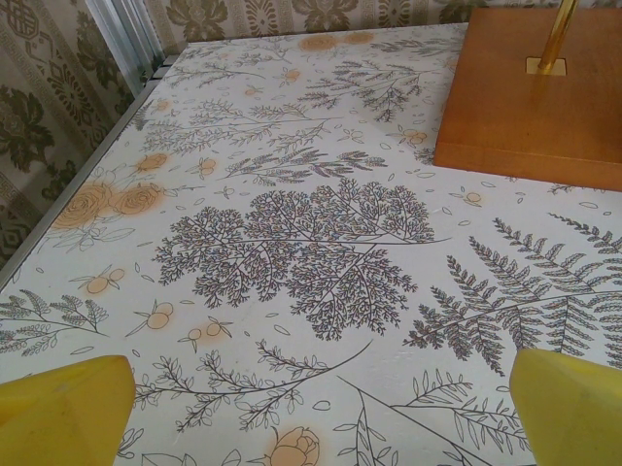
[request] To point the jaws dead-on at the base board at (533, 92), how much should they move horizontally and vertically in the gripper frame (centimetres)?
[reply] 14.2 centimetres to the right, then 4.8 centimetres up
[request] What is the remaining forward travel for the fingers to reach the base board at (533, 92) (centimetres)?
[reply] 19.5 centimetres
